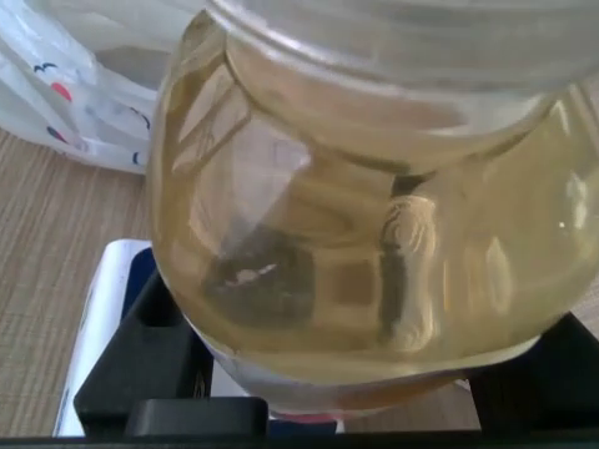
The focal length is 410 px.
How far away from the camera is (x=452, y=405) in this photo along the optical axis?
26.3 cm

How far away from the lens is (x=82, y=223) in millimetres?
225

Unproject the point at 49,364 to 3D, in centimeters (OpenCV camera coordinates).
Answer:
(-11.3, 6.3, 18.0)

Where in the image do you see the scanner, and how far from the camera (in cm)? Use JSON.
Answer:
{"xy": [100, 312], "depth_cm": 15.2}

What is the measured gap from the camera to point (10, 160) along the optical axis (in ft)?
0.738

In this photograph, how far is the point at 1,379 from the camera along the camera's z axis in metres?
0.169

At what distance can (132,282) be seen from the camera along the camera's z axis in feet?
0.532

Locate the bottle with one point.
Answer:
(377,237)

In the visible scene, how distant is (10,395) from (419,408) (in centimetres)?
22.2

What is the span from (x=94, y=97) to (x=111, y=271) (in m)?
0.106

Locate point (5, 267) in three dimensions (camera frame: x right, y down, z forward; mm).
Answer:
(-143, 21, 194)

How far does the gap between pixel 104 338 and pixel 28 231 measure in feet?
0.330

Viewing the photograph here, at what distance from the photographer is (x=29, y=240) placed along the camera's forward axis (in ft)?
0.677

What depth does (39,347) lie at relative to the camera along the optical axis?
18.2cm

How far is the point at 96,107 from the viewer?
0.713ft

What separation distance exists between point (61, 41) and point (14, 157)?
7.3 cm
